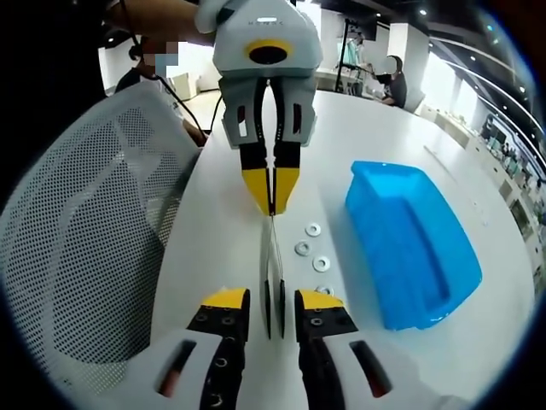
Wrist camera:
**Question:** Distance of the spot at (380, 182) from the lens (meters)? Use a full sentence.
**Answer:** From the viewpoint of this photo, the spot at (380, 182) is 0.186 m away.

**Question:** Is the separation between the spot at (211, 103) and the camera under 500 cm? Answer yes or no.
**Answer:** Yes.

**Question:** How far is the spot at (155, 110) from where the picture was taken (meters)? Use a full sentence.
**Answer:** The z-distance from the camera to the spot at (155, 110) is 0.188 m.

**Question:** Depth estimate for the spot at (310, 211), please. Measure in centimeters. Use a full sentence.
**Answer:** The spot at (310, 211) has a depth from the camera of 19.4 cm.

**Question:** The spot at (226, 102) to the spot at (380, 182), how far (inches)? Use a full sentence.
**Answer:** The segment joining the spot at (226, 102) and the spot at (380, 182) has a length of 7.2 in.

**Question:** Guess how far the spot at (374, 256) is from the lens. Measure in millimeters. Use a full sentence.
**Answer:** The z-distance from the camera to the spot at (374, 256) is 142 mm.

